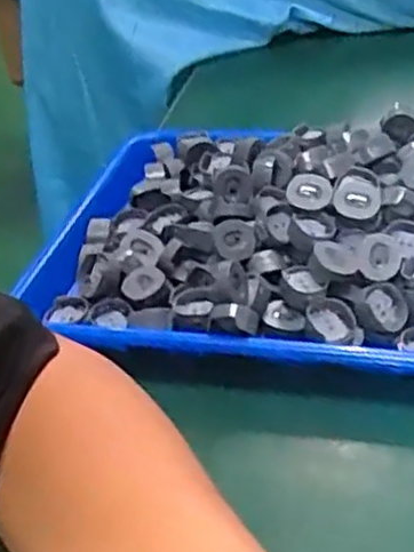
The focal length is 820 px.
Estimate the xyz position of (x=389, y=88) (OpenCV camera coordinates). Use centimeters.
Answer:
(18.4, -18.9, 80.9)

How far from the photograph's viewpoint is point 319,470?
42.0 cm

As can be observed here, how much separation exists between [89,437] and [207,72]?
62.4 cm

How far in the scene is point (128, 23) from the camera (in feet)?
2.886

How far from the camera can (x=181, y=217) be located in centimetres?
57.6

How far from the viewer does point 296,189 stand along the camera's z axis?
1.666ft

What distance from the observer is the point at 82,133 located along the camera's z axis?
41.99 inches

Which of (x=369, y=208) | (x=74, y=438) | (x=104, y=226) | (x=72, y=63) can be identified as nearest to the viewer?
(x=74, y=438)

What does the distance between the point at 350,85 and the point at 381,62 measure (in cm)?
5.5

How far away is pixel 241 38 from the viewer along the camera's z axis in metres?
0.887

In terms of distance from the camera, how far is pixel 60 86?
3.473ft

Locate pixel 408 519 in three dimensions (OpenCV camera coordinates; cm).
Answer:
(9.6, 11.5, 39.1)

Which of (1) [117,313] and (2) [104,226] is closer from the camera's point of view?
(1) [117,313]

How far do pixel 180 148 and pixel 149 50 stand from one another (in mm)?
285

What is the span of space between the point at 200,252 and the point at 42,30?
624 millimetres

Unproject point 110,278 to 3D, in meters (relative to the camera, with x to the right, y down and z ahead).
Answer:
(-0.059, 0.001, 0.516)

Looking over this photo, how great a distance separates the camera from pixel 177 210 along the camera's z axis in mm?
581

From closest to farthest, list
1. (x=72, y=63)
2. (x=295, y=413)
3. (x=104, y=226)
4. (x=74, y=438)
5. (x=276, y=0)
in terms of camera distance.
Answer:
(x=74, y=438)
(x=295, y=413)
(x=104, y=226)
(x=276, y=0)
(x=72, y=63)

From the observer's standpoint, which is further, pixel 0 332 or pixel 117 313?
pixel 117 313

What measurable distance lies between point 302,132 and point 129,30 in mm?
339

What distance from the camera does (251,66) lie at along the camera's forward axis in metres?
0.878

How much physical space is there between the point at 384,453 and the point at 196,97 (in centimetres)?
53.7
